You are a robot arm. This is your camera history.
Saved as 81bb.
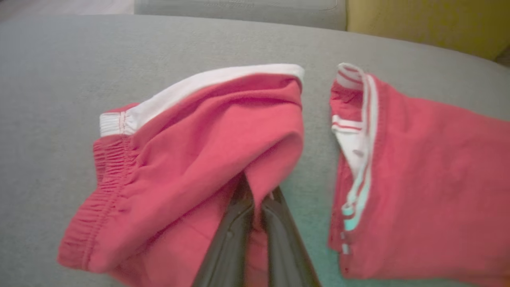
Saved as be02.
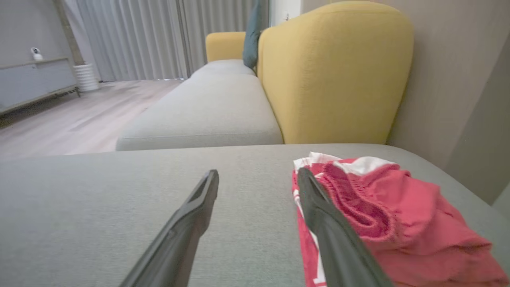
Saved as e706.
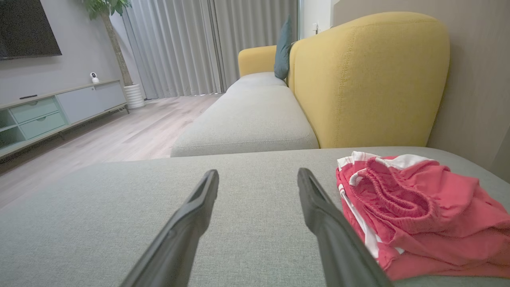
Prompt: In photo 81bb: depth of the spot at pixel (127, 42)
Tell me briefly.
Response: Approximately 30.7 cm.

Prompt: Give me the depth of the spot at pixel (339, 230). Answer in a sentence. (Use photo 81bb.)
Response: It's about 15.0 cm away.

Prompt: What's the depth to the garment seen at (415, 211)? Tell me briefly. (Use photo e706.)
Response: Around 20.7 cm.

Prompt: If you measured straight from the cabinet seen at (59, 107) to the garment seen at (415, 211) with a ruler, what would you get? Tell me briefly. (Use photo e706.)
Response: Around 286.7 cm.

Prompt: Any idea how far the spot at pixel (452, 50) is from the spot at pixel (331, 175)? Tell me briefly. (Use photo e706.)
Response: Just about 51.2 cm.

